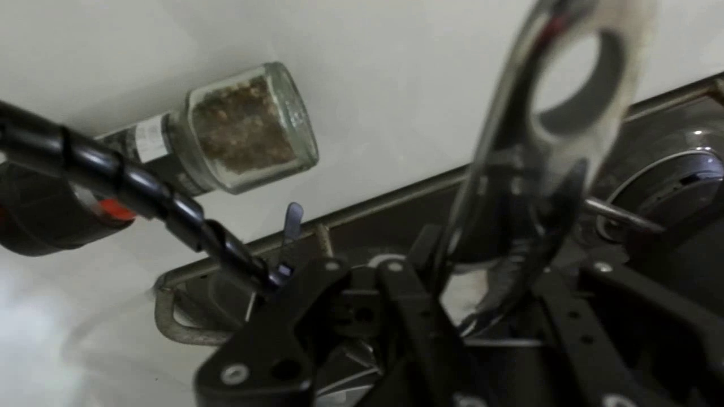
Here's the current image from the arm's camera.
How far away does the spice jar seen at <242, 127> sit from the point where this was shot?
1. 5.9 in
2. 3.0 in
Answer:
1
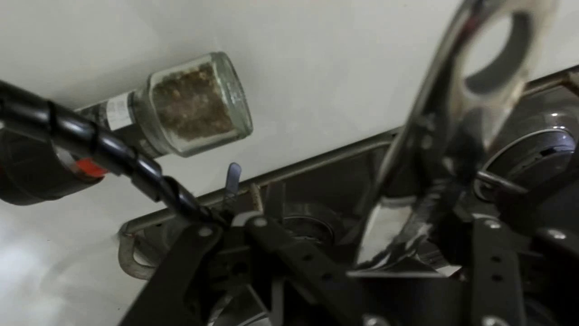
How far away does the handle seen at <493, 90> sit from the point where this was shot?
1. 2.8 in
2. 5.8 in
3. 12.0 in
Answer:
1
